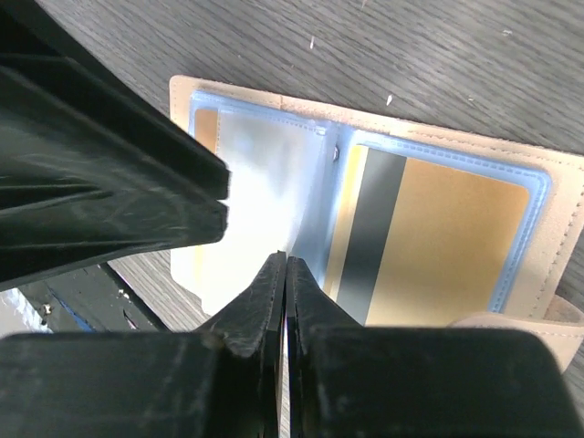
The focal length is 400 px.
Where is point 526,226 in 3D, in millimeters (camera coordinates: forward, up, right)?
(112, -2, 67)

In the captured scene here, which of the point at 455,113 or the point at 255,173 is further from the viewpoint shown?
the point at 255,173

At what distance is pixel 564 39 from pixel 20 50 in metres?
0.14

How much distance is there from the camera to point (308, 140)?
14.2cm

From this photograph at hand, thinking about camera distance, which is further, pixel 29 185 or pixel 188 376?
pixel 29 185

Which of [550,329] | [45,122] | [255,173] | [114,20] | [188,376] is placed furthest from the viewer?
[114,20]

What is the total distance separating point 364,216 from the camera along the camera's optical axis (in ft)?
0.45

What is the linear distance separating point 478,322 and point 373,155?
0.206 ft

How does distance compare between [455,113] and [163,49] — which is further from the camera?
[163,49]

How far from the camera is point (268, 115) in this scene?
149mm

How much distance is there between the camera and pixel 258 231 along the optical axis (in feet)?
0.54

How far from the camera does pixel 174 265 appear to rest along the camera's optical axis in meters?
0.21

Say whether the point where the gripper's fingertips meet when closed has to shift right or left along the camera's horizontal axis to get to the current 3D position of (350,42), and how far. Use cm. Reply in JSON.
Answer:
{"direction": "right", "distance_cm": 2.2}

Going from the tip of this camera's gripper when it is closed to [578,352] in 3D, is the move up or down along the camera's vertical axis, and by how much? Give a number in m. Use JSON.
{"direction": "down", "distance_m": 0.023}

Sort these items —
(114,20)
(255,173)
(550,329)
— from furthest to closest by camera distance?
(114,20)
(255,173)
(550,329)

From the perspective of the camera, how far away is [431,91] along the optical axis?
121mm

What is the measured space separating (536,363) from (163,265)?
0.21 metres

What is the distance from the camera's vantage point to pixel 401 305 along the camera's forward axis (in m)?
0.14

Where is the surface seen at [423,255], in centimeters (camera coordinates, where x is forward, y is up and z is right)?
(12.9, -1.2, 4.3)

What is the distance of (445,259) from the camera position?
0.13m

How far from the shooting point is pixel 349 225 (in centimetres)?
14.1

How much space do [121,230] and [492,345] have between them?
0.10 meters

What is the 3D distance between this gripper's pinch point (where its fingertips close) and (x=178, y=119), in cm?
8.4

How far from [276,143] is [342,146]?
2.6 centimetres

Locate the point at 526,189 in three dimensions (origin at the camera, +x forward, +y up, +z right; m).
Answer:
(0.111, 0.008, 0.066)

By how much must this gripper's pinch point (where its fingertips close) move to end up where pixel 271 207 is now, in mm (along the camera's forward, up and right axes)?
(7, 22, -5)

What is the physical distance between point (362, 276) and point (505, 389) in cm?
11.2
